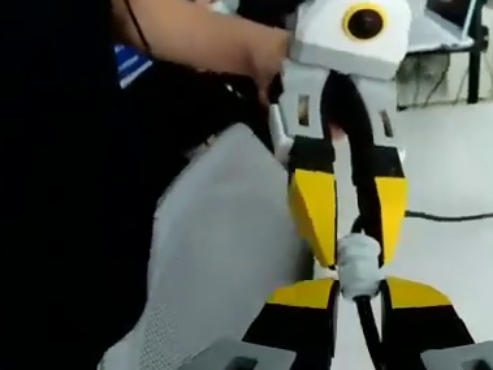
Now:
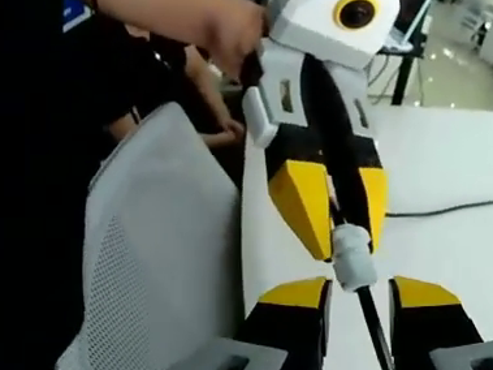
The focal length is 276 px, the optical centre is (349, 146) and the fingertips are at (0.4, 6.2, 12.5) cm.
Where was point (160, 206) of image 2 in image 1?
[229, 221]
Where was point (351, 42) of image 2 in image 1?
[368, 52]
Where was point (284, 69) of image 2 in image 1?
[305, 86]
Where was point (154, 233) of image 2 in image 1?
[222, 247]
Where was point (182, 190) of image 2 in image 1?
[252, 206]
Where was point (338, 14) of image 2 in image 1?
[347, 28]
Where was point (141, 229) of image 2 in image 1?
[209, 243]
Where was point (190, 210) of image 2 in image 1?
[259, 224]
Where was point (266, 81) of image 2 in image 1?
[284, 98]
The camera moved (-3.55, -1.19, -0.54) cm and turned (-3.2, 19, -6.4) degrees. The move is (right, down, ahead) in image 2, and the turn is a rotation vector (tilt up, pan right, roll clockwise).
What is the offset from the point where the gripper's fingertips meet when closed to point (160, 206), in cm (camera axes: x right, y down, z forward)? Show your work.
Match in image 1: (229, 221)
Lens distortion: too large to triangulate
Depth by eye: about 23.5 cm
Right of the camera: about -19.8 cm
Down from the camera: about 6.3 cm
From the fingertips = (right, down, depth) - fingertips = (-19.8, 6.3, 23.5) - (0.4, 6.2, 12.5) = (-20.2, 0.1, 11.0) cm
Between the fingers? no
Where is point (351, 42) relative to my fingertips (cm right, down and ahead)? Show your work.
Match in image 1: (368, 52)
Lens distortion: small
Without the rotation = (368, 52) rotated by (3.2, -19, 6.4) degrees = (286, 29)
Shift in x = 286 - 351 = -65 px
Pixels from centre = 286 - 349 = -63 px
Depth = (focal length * move right - pixels from centre * move ahead) / shift = (276 * (-3.55) - (-63) * (-0.54)) / (-65) = (-979.8 - 34.02) / (-65) = -1013.82 / (-65) = 15.6 cm
Right of the camera: about 0.2 cm
Down from the camera: about -6.1 cm
From the fingertips = (right, down, depth) - fingertips = (0.2, -6.1, 15.6) - (0.4, 6.2, 12.5) = (-0.2, -12.3, 3.1) cm
Between the fingers? no
